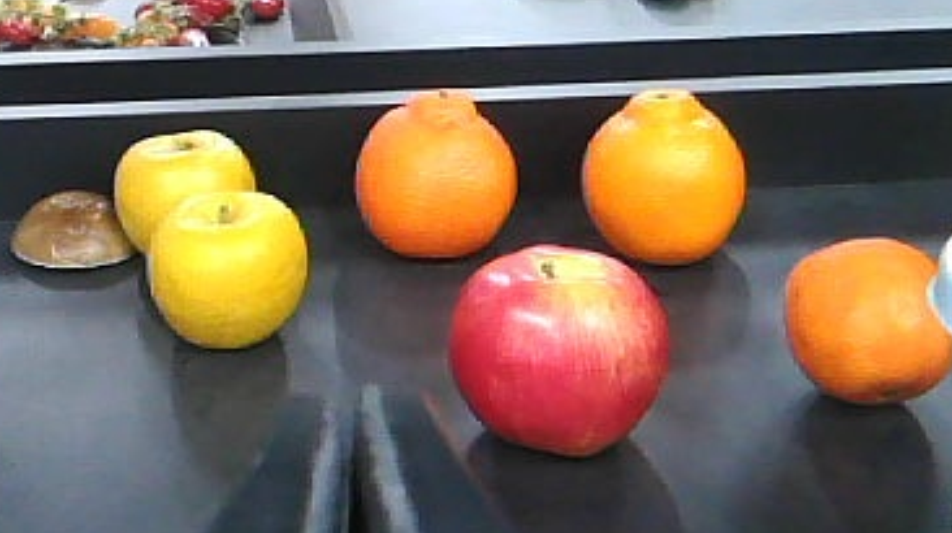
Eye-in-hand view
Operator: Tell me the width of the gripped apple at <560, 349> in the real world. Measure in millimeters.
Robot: 95 millimeters
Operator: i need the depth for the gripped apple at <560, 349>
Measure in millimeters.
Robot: 547 millimeters
